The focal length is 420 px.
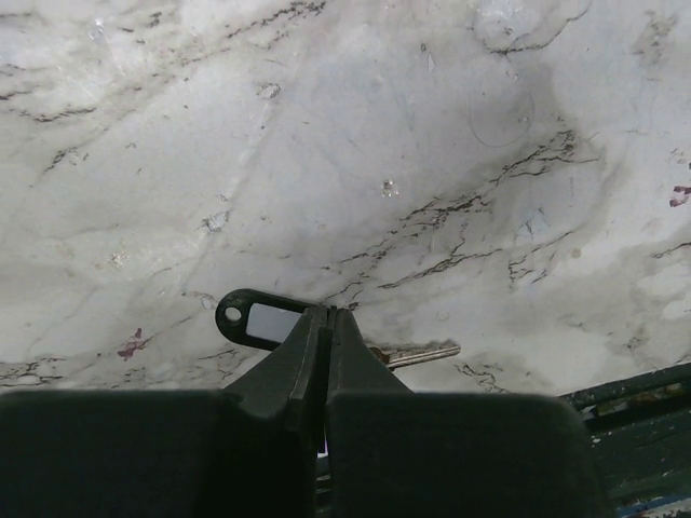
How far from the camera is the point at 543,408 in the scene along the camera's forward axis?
3.4 cm

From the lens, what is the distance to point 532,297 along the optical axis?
0.555 ft

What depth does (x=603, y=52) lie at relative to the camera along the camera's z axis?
13.6 centimetres

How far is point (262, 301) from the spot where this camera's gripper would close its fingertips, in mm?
25

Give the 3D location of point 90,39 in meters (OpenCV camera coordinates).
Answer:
(-0.072, -0.063, 0.117)

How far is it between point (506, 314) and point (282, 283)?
0.09 meters

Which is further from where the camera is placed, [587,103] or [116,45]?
[587,103]

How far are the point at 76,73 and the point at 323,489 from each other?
12.8 cm

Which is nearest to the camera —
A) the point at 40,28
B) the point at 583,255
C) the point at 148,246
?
the point at 40,28

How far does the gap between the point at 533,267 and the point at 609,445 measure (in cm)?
11.8

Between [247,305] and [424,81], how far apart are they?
97mm

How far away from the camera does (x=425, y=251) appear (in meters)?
0.15

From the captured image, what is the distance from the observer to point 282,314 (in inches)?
6.12

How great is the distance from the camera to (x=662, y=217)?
6.41 inches

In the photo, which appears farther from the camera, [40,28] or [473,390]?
[473,390]

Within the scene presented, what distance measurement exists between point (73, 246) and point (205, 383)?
0.224 ft

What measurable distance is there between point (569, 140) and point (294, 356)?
12.0 centimetres

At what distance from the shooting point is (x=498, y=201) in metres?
0.15

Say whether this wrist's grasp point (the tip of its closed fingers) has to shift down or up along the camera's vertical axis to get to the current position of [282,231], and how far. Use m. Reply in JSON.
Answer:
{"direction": "up", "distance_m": 0.030}

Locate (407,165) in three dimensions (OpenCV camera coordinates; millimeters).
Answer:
(20, -33, 142)

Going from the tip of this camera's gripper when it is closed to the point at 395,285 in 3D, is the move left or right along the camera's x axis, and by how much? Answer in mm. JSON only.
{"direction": "right", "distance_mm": 24}

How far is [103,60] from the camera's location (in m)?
0.12

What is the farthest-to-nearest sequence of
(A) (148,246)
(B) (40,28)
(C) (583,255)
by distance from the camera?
1. (C) (583,255)
2. (A) (148,246)
3. (B) (40,28)

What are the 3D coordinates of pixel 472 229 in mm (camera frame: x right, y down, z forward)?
(45, -13, 154)

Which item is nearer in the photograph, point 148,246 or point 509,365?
point 148,246

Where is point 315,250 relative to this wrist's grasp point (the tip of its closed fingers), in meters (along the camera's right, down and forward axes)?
(-0.005, -0.024, 0.000)

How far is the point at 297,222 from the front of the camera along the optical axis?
0.14 meters
